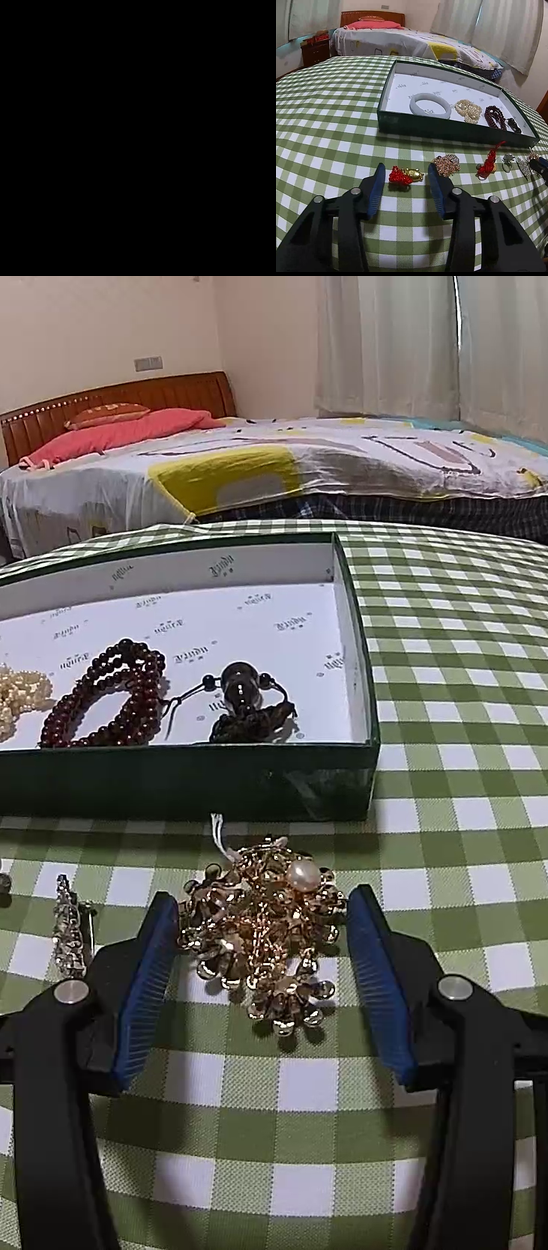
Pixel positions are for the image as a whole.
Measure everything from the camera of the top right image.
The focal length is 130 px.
Kindly provide the distance between the red knotted tassel at pixel <406, 176> and the point at <494, 139>. No need to be exact.
Answer: ~15 cm
Are the camera and the bed at pixel <407, 42> separated by more than 40 cm? Answer yes or no.
Answer: Yes
Compare the depth of the green-checked desk at pixel <313, 125> and the dark bead pendant at pixel <515, 125>. Which is farther?
Answer: The farther one is the dark bead pendant.
